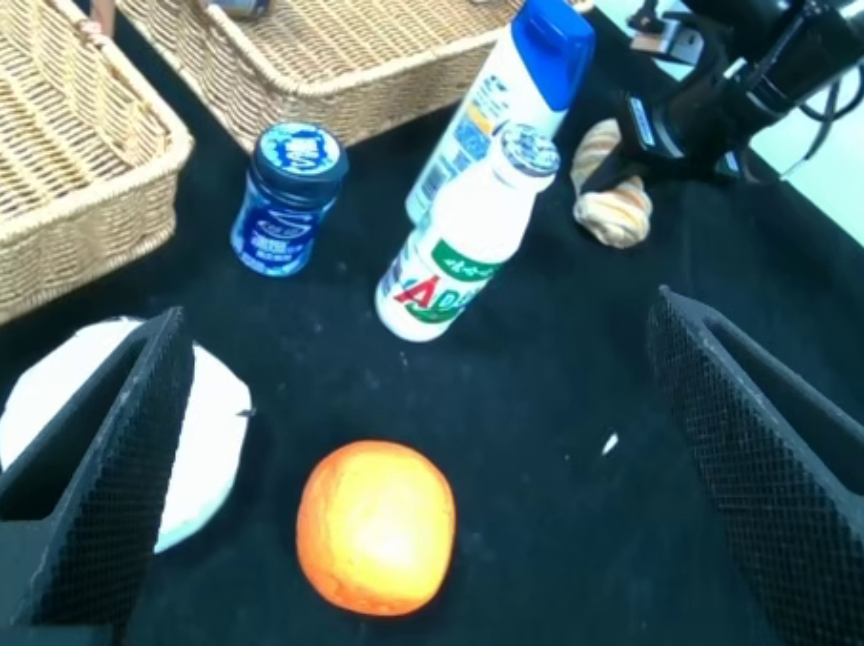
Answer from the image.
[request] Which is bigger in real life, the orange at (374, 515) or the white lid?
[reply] The orange
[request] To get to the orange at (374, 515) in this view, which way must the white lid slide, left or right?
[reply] Left
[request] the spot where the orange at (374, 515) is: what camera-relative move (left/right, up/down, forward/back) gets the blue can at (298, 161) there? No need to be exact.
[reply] 4 centimeters right, then 16 centimeters down, then 6 centimeters back
